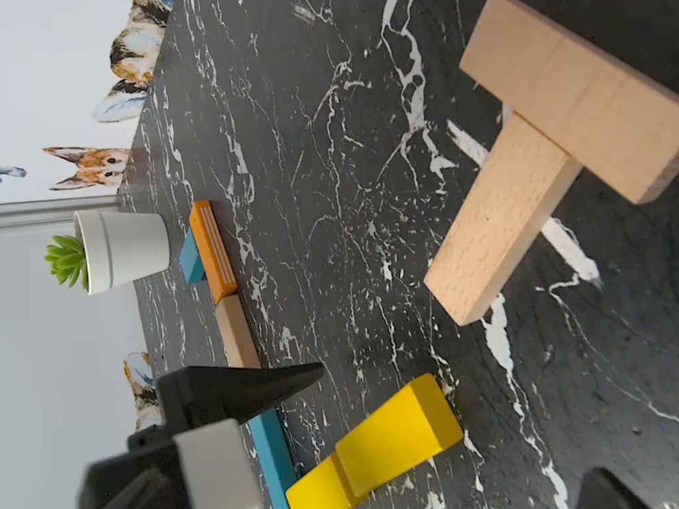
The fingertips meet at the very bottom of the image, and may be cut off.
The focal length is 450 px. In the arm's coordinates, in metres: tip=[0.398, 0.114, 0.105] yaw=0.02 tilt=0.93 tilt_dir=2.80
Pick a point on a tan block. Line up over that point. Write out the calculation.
Tan block: pixel (527, 173)
Going straight down, the gripper lands at: (596, 363)
Gap right in the image ~ -0.021 m
Gap up in the image ~ 0.058 m
Image right, in the arm's axes = (cos(yaw), sin(yaw)) = (cos(0.02), sin(0.02)) = (1.000, 0.020)
Image up, in the arm's axes = (-sin(yaw), cos(yaw)) = (-0.020, 1.000)
Move = gap right * image right + gap up * image up = -0.021 * (1.000, 0.020) + 0.058 * (-0.020, 1.000) = (-0.022, 0.058) m
Goal = tip + move = (0.398, 0.114) + (-0.022, 0.058) = (0.376, 0.172) m
Length of the move = sqrt((-0.022)**2 + 0.058**2) = 0.062 m
Already lined up (within 0.02 m)? 0.062 >= 0.02, so no
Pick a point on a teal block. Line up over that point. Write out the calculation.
Teal block: pixel (268, 432)
Going straight down, the gripper lands at: (596, 363)
Gap right in the image ~ -0.245 m
Gap up in the image ~ -0.142 m
Image right, in the arm's axes = (cos(yaw), sin(yaw)) = (cos(0.02), sin(0.02)) = (1.000, 0.020)
Image up, in the arm's axes = (-sin(yaw), cos(yaw)) = (-0.020, 1.000)
Move = gap right * image right + gap up * image up = -0.245 * (1.000, 0.020) + (-0.142) * (-0.020, 1.000) = (-0.242, -0.147) m
Goal = tip + move = (0.398, 0.114) + (-0.242, -0.147) = (0.156, -0.033) m
Length of the move = sqrt((-0.242)**2 + (-0.147)**2) = 0.283 m
Already lined up (within 0.02 m)? 0.283 >= 0.02, so no
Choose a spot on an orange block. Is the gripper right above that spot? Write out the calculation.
Orange block: pixel (214, 255)
Going straight down, the gripper lands at: (596, 363)
Gap right in the image ~ -0.343 m
Gap up in the image ~ -0.025 m, after correcting for the viewing angle (in raw pixels, the point is above the landing spot)
Image right, in the arm's axes = (cos(yaw), sin(yaw)) = (cos(0.02), sin(0.02)) = (1.000, 0.020)
Image up, in the arm's axes = (-sin(yaw), cos(yaw)) = (-0.020, 1.000)
Move = gap right * image right + gap up * image up = -0.343 * (1.000, 0.020) + (-0.025) * (-0.020, 1.000) = (-0.343, -0.032) m
Goal = tip + move = (0.398, 0.114) + (-0.343, -0.032) = (0.055, 0.082) m
Length of the move = sqrt((-0.343)**2 + (-0.032)**2) = 0.344 m
Lined up (within 0.02 m)? 0.344 >= 0.02, so no
